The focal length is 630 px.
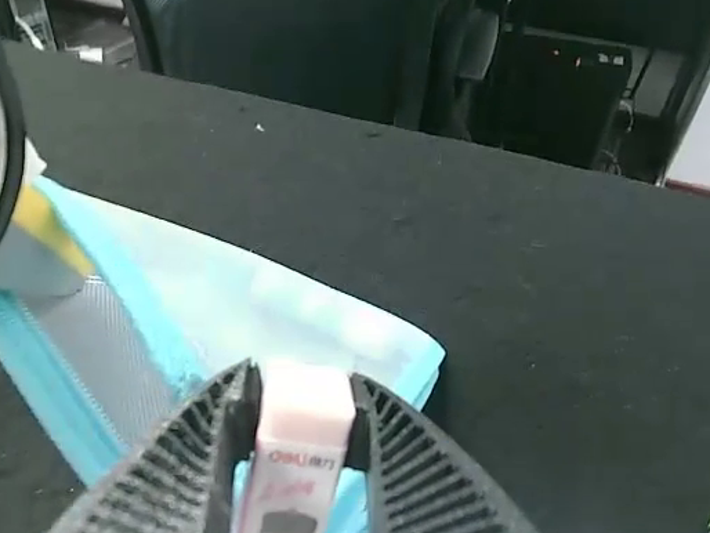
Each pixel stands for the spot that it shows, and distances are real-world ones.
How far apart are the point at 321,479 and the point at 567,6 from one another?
1682mm

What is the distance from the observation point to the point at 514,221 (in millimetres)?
371

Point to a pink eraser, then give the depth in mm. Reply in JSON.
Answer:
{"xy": [294, 485], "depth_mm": 119}

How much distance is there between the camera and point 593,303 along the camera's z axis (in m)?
0.327

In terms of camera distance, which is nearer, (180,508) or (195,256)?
(180,508)

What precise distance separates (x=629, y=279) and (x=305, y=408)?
27.7 cm

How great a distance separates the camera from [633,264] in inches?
13.76

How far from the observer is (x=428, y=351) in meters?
0.298

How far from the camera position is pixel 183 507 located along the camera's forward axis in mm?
86

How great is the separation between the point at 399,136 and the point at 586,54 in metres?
1.314

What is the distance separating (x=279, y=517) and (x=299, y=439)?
0.063ft

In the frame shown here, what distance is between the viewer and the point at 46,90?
0.456m

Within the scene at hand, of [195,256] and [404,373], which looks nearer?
[404,373]

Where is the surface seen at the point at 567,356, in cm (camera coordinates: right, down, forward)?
(10.0, 4.3, 30.1)

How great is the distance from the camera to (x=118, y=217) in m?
0.358

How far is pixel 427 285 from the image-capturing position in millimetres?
330

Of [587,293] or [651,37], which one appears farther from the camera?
[651,37]

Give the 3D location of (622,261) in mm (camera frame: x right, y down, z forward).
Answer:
(146, -3, 351)
